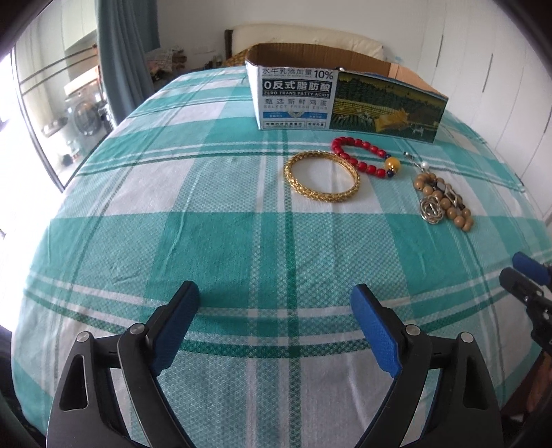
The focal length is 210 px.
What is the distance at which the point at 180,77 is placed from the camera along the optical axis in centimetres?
50.4

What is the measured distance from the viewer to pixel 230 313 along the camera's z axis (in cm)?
10.9

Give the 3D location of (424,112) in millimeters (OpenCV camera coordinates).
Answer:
(205, -159, 205)

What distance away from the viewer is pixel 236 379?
0.086 metres

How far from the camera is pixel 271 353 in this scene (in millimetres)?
96

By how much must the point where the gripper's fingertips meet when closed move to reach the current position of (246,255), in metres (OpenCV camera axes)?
(-0.017, -0.018, 0.001)

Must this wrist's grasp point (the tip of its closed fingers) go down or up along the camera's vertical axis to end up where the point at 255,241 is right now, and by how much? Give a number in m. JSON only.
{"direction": "up", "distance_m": 0.026}

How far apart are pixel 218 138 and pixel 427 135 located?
0.969ft

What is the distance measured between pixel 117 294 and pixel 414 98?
0.362m

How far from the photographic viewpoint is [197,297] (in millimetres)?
108

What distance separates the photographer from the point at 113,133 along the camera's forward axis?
0.864ft

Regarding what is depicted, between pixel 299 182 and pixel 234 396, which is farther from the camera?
pixel 299 182

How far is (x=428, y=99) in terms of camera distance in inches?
7.38

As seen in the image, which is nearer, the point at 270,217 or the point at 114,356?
the point at 114,356

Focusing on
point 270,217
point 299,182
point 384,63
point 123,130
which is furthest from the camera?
point 384,63

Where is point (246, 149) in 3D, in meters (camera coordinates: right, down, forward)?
(-0.028, -0.080, 0.206)

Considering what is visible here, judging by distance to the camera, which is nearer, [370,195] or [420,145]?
[370,195]

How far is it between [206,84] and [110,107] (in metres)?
1.363

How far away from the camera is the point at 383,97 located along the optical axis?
19.6 cm

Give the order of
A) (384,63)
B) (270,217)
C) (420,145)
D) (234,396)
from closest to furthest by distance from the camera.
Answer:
(234,396)
(270,217)
(420,145)
(384,63)

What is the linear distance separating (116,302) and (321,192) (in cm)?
16.8

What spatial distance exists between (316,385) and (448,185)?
230 millimetres

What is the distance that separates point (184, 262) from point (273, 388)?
92 mm

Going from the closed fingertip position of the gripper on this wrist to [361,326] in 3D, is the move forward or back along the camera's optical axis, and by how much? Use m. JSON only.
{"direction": "back", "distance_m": 0.038}

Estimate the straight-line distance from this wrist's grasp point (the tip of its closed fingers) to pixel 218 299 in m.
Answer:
0.036

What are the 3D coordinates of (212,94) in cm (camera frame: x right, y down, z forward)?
(-11.6, -25.1, 33.2)

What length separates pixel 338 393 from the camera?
81mm
